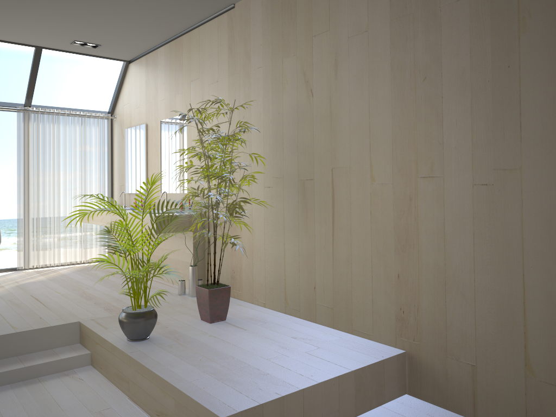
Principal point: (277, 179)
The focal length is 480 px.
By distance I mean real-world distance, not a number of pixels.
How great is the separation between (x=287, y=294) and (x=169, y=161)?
241cm

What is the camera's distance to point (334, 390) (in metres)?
2.60

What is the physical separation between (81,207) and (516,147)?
5.68m

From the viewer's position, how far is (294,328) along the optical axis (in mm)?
3501

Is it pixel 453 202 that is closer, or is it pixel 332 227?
pixel 453 202

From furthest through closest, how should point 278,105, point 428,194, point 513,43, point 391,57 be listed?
point 278,105
point 391,57
point 428,194
point 513,43

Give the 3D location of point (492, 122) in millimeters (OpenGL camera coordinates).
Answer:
(1150, 304, -2574)

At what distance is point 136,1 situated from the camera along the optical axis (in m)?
4.43

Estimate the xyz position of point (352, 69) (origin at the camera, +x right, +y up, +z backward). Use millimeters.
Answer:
(521, 767, -3354)

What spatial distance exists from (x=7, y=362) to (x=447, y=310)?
2.97 meters

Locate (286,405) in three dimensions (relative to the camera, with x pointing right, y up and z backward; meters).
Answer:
(0.04, -1.12, -2.39)

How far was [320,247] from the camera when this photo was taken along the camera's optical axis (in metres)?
3.60

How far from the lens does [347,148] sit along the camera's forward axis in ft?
11.1

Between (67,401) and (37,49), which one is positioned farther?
(37,49)

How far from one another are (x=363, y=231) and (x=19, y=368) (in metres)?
2.51

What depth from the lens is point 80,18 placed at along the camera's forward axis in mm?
4846

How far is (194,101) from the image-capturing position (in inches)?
201

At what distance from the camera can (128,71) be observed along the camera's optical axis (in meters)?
6.49

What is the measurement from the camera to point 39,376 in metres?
3.32

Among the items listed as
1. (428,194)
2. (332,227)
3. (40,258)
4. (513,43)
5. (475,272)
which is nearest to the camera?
(513,43)

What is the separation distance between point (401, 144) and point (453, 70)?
1.76ft

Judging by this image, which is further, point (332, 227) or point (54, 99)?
point (54, 99)

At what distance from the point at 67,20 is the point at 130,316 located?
10.7 feet
